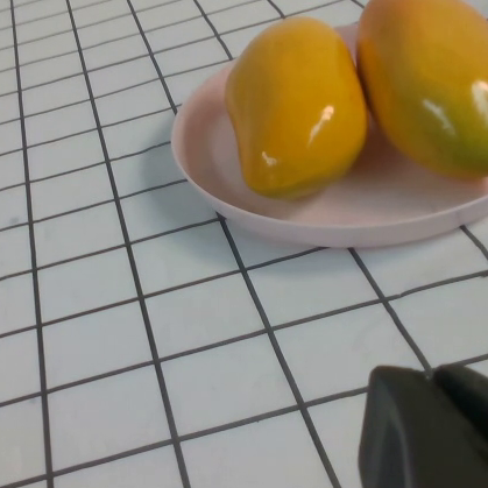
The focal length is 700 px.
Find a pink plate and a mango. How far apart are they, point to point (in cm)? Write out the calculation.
Pink plate: at (402, 203), depth ≈ 32.8 cm
Mango: at (296, 106), depth ≈ 31.2 cm
Difference across the image ≈ 6.7 cm
Depth difference = 32.8 − 31.2 = 1.6 cm
Straight-line distance = √(difference across the image² + depth difference²) = √(6.7² + 1.6²) = 6.9 cm
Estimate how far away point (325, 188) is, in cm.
32.5
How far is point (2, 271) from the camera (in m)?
0.357
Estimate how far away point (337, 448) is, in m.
0.246
